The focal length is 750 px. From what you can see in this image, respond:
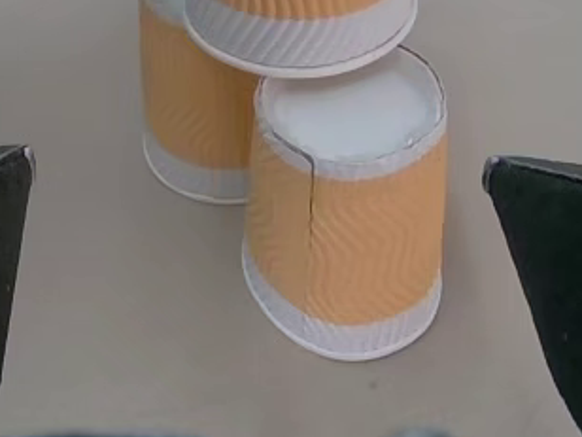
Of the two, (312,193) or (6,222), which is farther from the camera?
(312,193)

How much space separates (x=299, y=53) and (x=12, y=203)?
0.403 feet

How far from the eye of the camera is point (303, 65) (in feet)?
0.657

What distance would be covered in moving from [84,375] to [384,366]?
9.5cm

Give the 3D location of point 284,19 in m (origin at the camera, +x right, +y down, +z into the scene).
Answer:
(-0.002, -0.052, 0.192)

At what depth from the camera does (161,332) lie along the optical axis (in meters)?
0.252

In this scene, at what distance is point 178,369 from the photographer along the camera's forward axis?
0.244 m

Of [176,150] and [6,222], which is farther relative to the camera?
[176,150]

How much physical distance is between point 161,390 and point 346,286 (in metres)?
0.067

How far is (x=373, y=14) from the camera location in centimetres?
19.7

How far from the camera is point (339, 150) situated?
198 millimetres

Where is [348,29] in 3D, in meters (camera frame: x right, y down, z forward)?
(0.015, -0.050, 0.196)

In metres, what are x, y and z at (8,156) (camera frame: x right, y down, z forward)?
(-0.034, -0.008, 0.088)

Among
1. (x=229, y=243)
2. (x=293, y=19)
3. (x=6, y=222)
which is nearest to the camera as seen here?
(x=6, y=222)

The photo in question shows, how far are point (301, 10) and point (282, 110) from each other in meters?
0.028

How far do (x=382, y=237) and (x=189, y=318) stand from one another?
7.7 centimetres

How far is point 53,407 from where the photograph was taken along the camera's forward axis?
234 millimetres

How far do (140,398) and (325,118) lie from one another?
4.18 inches

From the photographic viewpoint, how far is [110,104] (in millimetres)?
317

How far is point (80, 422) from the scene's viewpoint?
0.760 feet

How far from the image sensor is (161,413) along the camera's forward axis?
235mm

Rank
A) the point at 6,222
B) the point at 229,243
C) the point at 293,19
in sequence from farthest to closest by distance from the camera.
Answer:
1. the point at 229,243
2. the point at 293,19
3. the point at 6,222

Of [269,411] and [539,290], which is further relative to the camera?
[269,411]
